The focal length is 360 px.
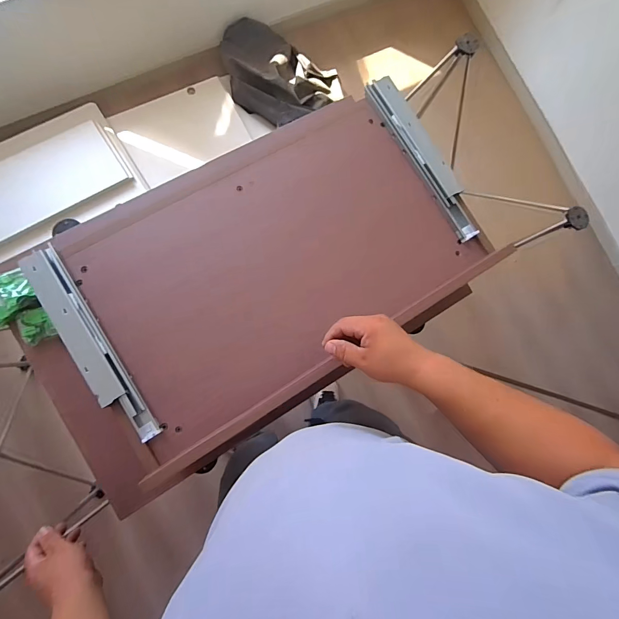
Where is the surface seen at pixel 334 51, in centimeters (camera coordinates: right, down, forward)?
(15.6, -163.2, 225.2)

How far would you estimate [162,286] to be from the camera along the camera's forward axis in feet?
2.149

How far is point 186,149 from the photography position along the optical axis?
1.529 metres

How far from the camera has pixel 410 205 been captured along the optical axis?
0.737m

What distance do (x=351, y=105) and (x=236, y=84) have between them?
1.131m

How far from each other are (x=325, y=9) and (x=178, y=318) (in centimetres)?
233.6

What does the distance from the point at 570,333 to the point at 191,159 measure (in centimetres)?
198.0

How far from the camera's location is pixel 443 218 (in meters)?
0.713

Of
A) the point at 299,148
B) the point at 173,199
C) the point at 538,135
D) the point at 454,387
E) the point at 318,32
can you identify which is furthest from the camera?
the point at 318,32

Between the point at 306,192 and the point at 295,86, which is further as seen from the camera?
the point at 295,86

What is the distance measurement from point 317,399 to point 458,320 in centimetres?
79.9

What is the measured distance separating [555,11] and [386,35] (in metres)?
0.882

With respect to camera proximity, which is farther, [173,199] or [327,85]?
[327,85]

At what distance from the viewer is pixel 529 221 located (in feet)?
3.525

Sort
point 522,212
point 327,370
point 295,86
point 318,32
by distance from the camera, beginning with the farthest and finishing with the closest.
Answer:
1. point 318,32
2. point 295,86
3. point 522,212
4. point 327,370

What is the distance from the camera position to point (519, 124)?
6.412 feet

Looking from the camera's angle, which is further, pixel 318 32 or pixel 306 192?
pixel 318 32

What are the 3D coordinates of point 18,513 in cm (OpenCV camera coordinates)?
(-118.7, 82.9, 145.2)

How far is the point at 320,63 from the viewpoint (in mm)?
2284

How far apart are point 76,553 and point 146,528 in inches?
32.43

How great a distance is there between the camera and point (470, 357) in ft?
5.690

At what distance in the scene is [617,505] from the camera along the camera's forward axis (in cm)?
26.2

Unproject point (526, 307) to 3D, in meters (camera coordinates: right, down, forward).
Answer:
(1.075, -0.012, 1.766)
